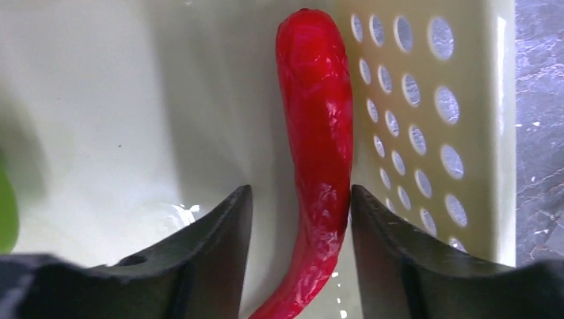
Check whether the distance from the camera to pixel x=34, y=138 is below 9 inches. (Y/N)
Y

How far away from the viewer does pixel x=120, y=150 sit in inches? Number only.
5.5

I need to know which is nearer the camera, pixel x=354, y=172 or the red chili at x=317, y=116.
red chili at x=317, y=116

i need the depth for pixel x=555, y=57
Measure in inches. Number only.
5.8

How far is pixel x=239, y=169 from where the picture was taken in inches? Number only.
5.8

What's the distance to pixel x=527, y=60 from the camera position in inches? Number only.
5.8

